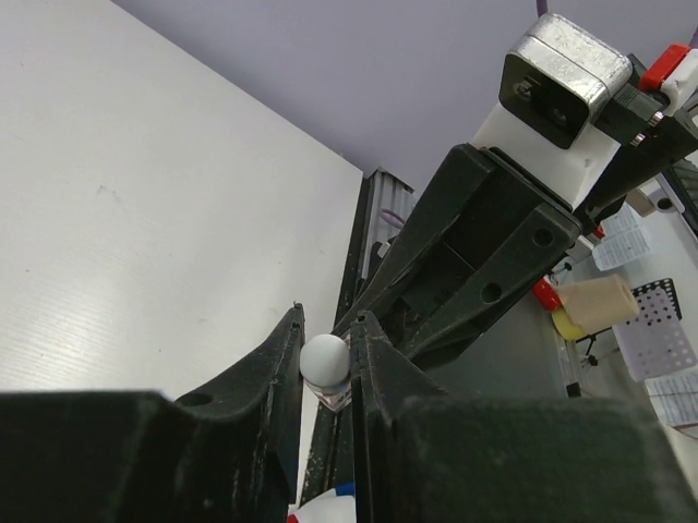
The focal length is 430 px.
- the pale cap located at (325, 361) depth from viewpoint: 12.1 cm
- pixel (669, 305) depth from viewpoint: 207.7 cm
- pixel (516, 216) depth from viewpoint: 19.9 cm
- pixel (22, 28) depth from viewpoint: 53.2 cm
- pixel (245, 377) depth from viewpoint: 8.8 cm
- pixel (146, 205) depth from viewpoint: 50.6 cm
